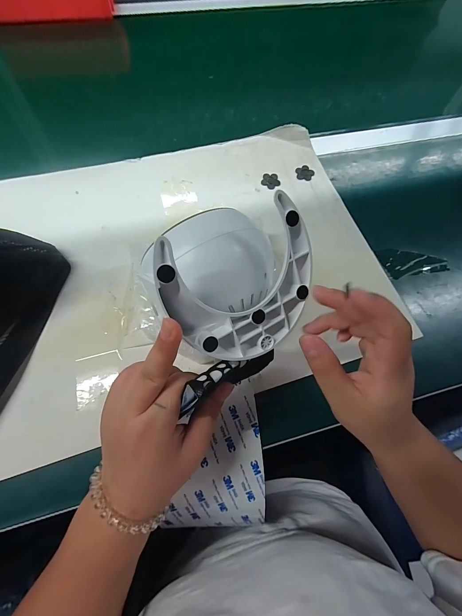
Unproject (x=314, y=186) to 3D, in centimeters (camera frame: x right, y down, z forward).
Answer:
(11.7, -17.0, 38.6)

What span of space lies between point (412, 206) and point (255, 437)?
370 mm

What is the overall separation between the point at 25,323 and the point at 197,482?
23.0 cm

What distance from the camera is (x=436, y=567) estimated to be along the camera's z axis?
22.2cm

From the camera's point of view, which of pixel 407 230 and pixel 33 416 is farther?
pixel 407 230

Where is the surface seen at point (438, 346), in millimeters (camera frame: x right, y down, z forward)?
(229, 43, 305)

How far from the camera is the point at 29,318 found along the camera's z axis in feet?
0.927

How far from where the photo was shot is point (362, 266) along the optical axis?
13.24 inches

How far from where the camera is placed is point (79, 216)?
34.4 cm

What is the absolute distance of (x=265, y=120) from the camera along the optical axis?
1.456ft

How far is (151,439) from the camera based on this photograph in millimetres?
176

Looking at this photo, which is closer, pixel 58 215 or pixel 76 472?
pixel 76 472

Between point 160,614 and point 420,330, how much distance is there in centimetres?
34.8

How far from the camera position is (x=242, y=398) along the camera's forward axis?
0.271 metres

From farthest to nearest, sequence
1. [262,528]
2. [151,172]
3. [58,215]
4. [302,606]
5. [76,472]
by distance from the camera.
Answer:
[151,172], [58,215], [262,528], [76,472], [302,606]

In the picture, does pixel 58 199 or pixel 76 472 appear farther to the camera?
pixel 58 199

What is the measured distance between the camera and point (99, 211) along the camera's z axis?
34.9cm

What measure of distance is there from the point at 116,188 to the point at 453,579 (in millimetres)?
507

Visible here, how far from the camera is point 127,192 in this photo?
0.362 m

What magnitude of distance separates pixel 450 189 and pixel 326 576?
494 mm

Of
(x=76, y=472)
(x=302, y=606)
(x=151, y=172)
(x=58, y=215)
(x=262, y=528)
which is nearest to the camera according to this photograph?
(x=302, y=606)

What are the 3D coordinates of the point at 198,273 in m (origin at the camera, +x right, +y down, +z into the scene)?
(-0.023, -0.025, 0.198)

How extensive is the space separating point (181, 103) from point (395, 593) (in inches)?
23.89
